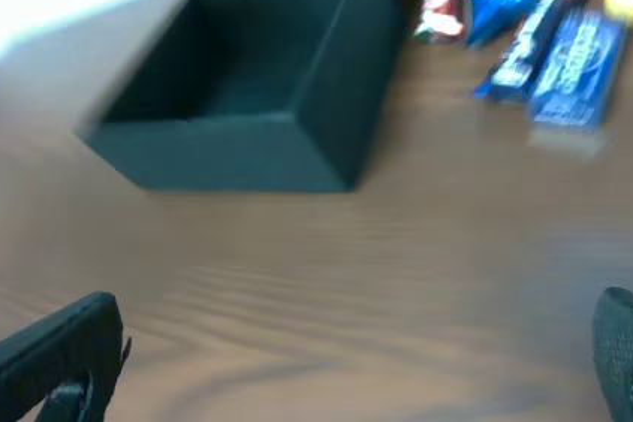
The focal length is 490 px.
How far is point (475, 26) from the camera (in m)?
0.35
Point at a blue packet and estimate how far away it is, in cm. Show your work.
Pixel: (572, 90)
Edges: (544, 62), (613, 79)
Apparent span = sqrt((613 - 544)^2 + (79 - 62)^2) = 71 px
Physical span: about 3.8 cm
Distance = focal length * physical span / apparent span = 490 * 3.8 / 71 = 26.2 cm
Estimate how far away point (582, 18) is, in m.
0.30
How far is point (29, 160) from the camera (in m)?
0.55
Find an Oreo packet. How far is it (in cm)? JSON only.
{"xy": [506, 86], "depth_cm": 30.0}
